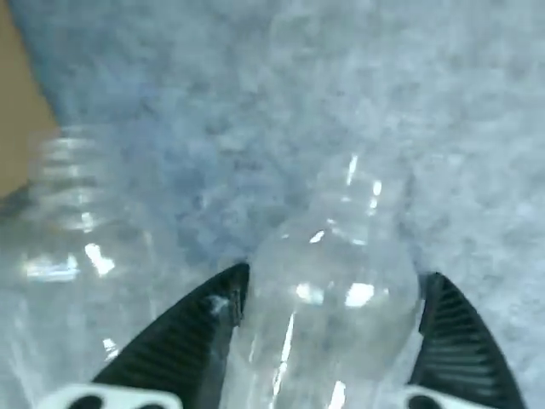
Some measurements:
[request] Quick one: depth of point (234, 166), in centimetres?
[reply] Approximately 10.7 centimetres.
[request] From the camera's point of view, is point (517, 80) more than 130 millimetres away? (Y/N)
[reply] N
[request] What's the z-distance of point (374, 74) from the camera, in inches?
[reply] Roughly 3.8 inches from the viewpoint.
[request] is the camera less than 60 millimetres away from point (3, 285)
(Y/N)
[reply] N
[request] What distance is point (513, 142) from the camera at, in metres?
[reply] That's 0.102 metres.
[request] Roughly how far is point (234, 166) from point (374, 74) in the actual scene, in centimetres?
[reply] Around 4.4 centimetres.
